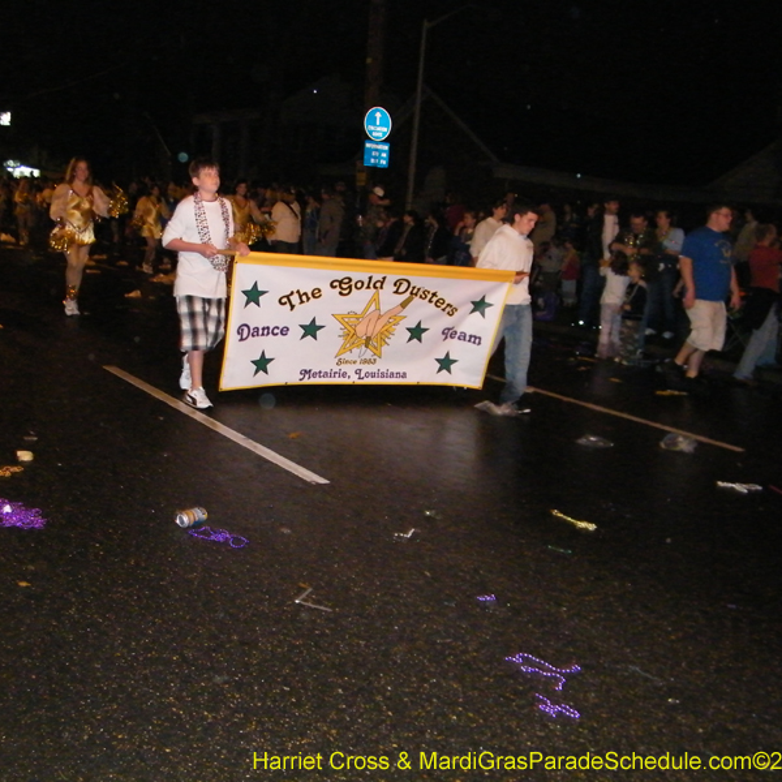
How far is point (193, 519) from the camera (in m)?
5.34
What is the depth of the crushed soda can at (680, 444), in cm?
784.0
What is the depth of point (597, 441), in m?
7.85
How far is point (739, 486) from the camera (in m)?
6.87
